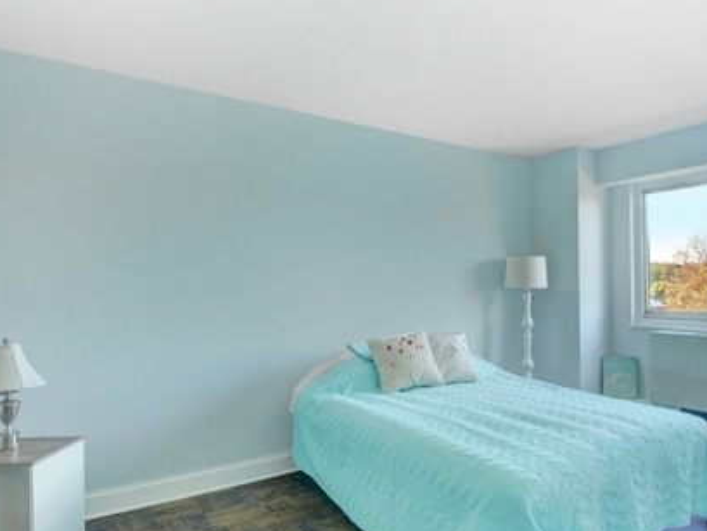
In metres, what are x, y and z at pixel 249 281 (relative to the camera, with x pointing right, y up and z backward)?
(-0.65, -0.11, -3.32)

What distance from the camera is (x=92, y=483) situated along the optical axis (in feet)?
9.43

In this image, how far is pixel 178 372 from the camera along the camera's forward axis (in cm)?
310

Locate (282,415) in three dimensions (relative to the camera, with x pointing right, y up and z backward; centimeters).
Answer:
(-46, -103, -337)

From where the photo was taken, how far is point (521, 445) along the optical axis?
1.94 meters

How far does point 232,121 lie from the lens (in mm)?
3330

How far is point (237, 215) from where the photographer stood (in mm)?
3304

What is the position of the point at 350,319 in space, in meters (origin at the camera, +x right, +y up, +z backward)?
(0.00, -0.41, -3.65)

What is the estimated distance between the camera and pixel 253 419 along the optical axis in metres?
3.29

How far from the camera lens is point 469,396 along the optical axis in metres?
2.84

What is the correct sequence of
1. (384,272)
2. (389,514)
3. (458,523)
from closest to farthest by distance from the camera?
1. (458,523)
2. (389,514)
3. (384,272)

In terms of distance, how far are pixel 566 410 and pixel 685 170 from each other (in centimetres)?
250

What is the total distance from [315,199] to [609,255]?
2782 millimetres

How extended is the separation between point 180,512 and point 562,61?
330 cm

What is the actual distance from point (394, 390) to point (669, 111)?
9.00ft

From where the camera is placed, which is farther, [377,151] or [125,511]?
[377,151]

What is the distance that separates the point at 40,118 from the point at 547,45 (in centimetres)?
268

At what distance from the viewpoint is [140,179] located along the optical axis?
3063 millimetres

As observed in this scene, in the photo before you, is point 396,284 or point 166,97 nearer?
point 166,97

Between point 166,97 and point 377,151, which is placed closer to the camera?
point 166,97

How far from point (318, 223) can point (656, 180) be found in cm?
297

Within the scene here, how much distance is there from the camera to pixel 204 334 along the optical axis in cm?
318

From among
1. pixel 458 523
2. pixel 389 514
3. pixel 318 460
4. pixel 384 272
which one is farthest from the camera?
pixel 384 272
